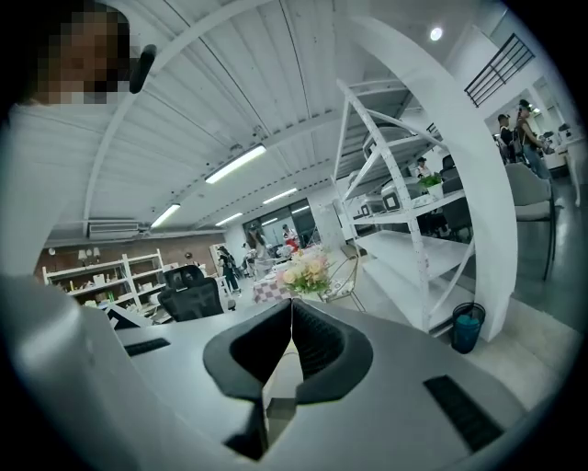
A string stretched from the spot at pixel 240,145 to the spot at pixel 405,287 would measure 9 ft.
The range from the camera to the spot at pixel 225,190 is 12 ft.
The spot at pixel 405,287 has a depth from the camera of 4 ft.
Between the spot at pixel 354,142 and the spot at pixel 393,225, the distance is 11 ft.
Measured point to point, the spot at pixel 374,298 and the spot at pixel 225,190 are 14 ft apart.
The distance from the camera to the spot at pixel 240,145 comes out to 6 ft.
Between the spot at pixel 374,298 and the spot at pixel 354,142, the nearer to the camera turns out to be the spot at pixel 354,142.
From the lens, the spot at pixel 350,138 is about 4 ft away.
